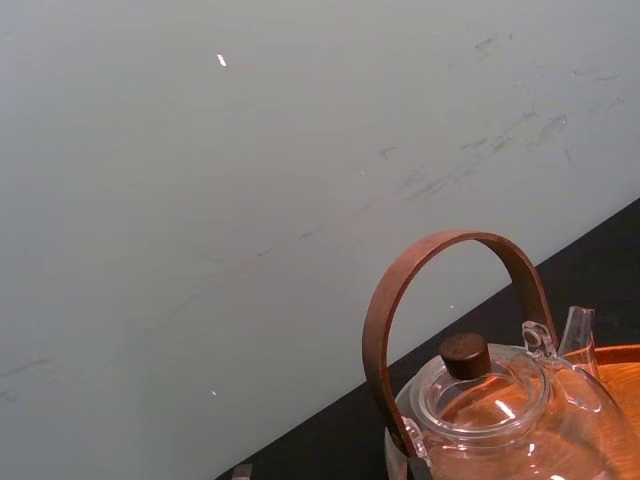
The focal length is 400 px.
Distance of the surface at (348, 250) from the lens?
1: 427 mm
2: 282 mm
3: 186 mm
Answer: 1: 427 mm
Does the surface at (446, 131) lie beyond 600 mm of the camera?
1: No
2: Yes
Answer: 1: No
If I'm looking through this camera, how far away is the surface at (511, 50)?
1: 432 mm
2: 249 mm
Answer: 1: 432 mm
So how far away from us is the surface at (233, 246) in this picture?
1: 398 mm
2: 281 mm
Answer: 1: 398 mm
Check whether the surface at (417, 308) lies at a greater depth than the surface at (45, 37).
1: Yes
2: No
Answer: 1: Yes
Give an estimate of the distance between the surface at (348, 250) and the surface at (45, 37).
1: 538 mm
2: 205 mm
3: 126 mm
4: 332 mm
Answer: 4: 332 mm
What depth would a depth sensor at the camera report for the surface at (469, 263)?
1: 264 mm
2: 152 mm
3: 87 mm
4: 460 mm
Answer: 4: 460 mm
